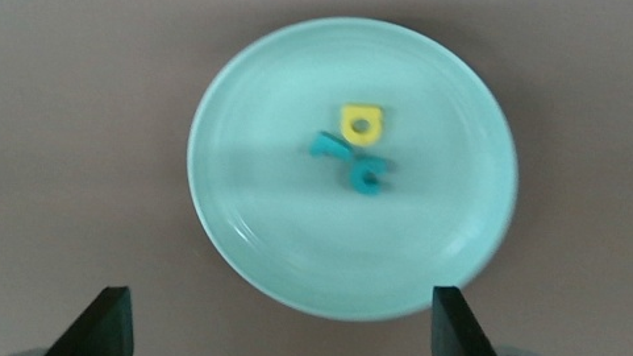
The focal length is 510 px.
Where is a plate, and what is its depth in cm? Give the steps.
Pixel: (234, 232)
Edges: (187, 169), (516, 169)
Size in pixels = 516 − 187 = 329 px
Real size ≈ 19.6 cm
Distance = focal length × real size ÷ size in pixels = 510 × 19.6 ÷ 329 = 30.4 cm
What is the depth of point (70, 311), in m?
0.398
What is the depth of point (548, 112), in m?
0.307
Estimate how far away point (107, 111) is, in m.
0.343
